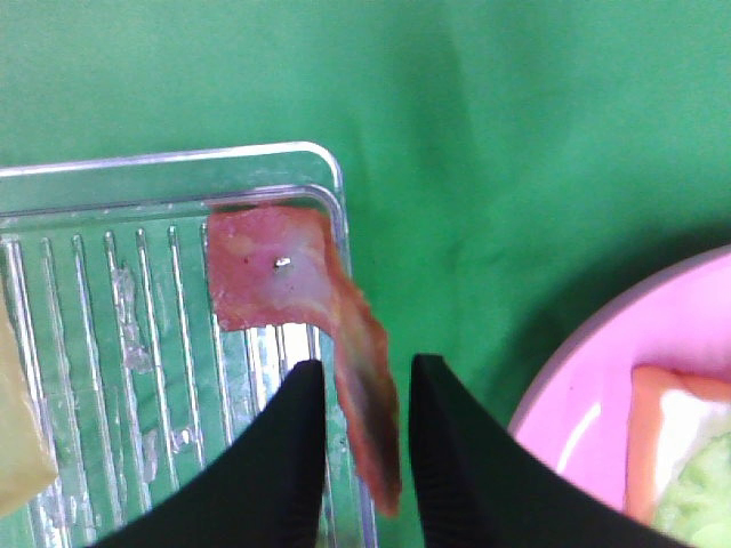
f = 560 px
How much distance separates the camera from the spot at (374,280)? Use a full sentence.
Measured from the camera, the spot at (374,280) is 20 cm away.

How far off is the spot at (401,106) from whoever took this picture? Use a full sentence.
The range from the camera to the spot at (401,106) is 19 cm.

What distance separates the spot at (521,383) from the spot at (374,280)? Use a full sentence.
The actual distance between the spot at (521,383) and the spot at (374,280) is close to 6 cm.

Distance between the spot at (650,142) and the spot at (401,106) please
Reply in plain English.
Straight-line distance, the spot at (650,142) to the spot at (401,106): 9 cm.

Range to the spot at (650,142)? Tell me briefly.
The spot at (650,142) sits 19 cm from the camera.

Camera distance of the spot at (521,383)? Use a full sentence.
By my estimate, the spot at (521,383) is 20 cm from the camera.

